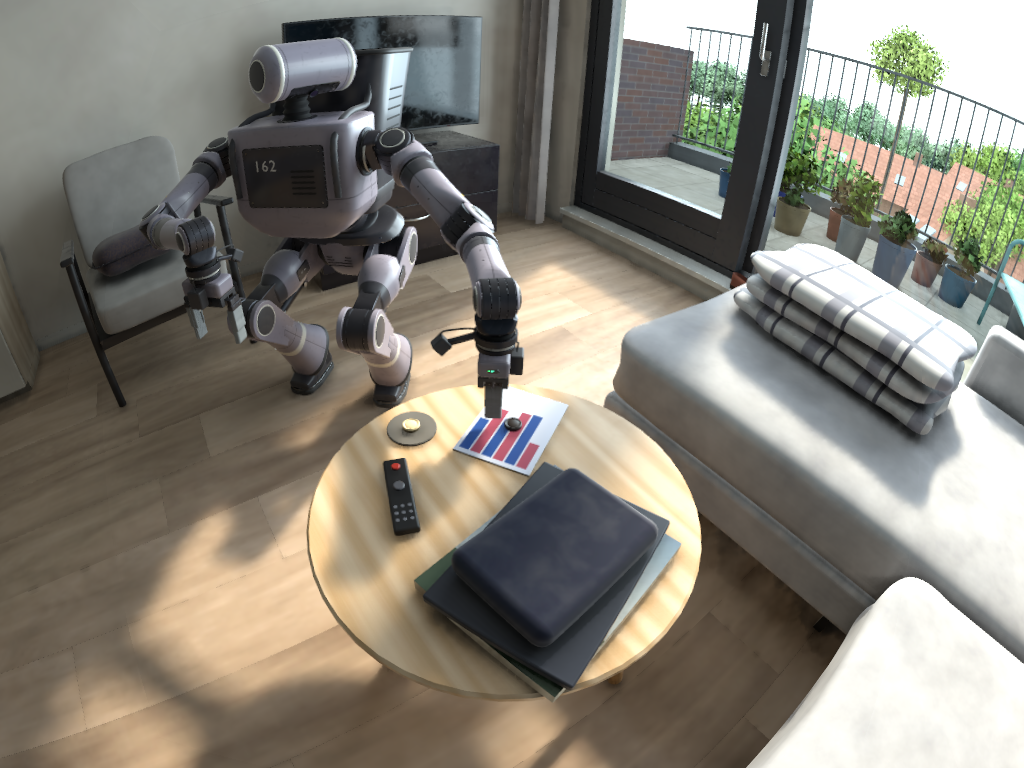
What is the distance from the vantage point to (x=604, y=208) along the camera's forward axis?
2.69 metres

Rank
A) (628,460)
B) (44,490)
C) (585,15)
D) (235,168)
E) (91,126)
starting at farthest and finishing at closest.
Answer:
(585,15)
(91,126)
(44,490)
(235,168)
(628,460)

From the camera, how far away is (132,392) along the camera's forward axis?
1564mm

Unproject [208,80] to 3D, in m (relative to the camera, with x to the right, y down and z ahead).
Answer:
(-1.291, -1.291, 1.697)

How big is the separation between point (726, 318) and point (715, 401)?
35.2 cm

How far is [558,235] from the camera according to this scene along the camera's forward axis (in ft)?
9.20

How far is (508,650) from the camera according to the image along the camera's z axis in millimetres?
560

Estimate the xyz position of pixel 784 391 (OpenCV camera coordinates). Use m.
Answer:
(0.581, 0.016, 1.011)

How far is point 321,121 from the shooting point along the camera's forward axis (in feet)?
3.25

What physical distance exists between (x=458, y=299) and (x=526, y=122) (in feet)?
4.06

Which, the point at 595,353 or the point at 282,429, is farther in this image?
the point at 595,353

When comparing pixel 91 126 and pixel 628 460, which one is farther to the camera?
pixel 91 126

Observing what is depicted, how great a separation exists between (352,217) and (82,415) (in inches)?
52.23

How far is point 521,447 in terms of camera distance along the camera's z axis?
884 millimetres

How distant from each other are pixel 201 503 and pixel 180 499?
75 mm

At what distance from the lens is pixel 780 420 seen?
94.0cm

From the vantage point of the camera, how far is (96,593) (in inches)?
37.15

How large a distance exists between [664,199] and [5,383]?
10.048ft

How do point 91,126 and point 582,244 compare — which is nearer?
point 91,126

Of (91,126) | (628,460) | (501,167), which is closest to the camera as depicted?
(628,460)

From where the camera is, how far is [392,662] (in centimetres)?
57.1

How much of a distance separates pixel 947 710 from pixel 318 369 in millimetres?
1766

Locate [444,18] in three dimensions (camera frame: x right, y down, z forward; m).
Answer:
(-0.309, -1.672, 1.971)
